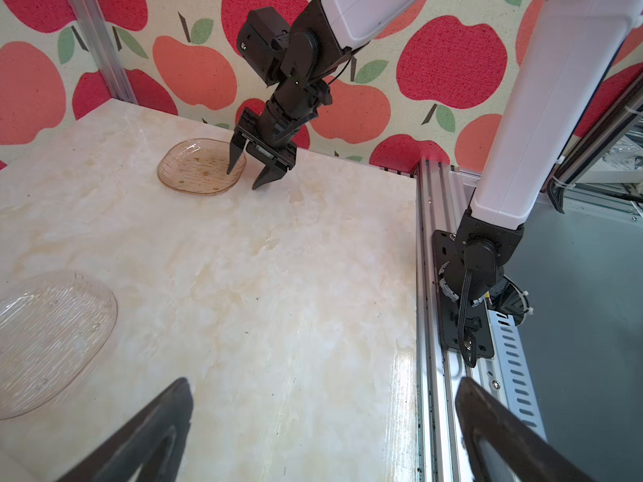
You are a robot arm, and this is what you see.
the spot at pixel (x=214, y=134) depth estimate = 58 centimetres
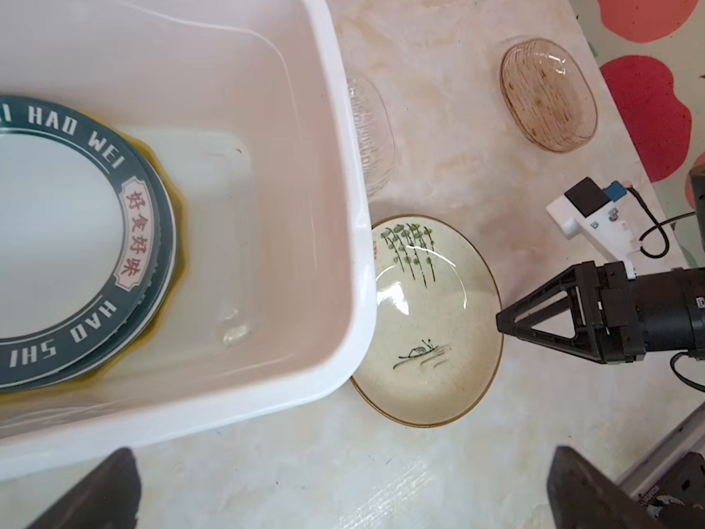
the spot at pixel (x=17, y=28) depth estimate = 23 centimetres
